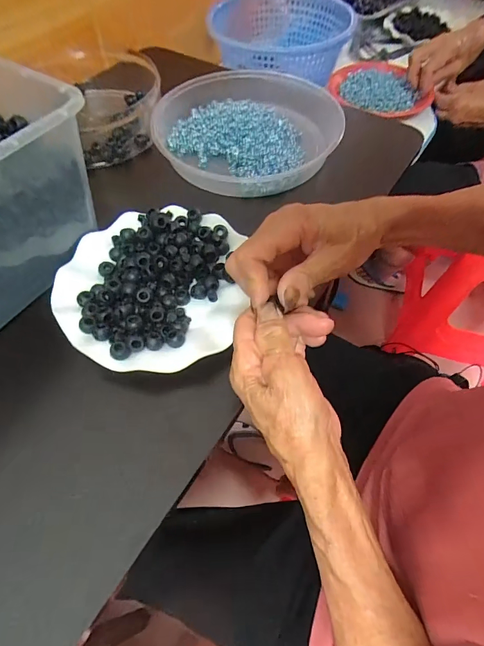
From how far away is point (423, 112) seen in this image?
670 millimetres

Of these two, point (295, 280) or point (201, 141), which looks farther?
point (201, 141)

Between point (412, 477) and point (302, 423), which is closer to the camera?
point (302, 423)

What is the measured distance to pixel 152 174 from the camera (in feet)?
1.904

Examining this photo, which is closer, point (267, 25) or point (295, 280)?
point (295, 280)

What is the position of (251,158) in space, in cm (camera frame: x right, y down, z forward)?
(1.2, -19.7, 44.9)

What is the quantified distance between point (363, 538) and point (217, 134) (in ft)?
1.524

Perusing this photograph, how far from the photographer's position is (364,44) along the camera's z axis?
0.799 m

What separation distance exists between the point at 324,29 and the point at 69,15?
1.494 feet

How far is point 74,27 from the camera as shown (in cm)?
62.9

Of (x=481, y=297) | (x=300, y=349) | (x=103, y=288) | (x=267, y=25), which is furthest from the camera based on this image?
(x=481, y=297)

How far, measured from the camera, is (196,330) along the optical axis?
32.7 cm

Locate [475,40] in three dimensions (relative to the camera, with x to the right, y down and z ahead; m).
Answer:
(0.389, -0.470, 0.628)

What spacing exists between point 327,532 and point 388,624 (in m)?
0.065

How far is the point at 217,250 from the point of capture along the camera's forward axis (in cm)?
35.3

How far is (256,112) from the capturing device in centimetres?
47.8

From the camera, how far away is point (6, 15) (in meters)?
0.643

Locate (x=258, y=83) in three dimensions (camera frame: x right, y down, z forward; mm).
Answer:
(23, -335, 530)

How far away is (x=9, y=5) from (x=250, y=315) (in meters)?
0.734

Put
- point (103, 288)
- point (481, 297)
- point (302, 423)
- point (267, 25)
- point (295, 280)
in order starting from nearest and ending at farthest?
point (302, 423)
point (295, 280)
point (103, 288)
point (267, 25)
point (481, 297)

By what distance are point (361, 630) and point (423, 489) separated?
110 mm

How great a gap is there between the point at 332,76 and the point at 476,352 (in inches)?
30.85

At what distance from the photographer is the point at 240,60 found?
660mm
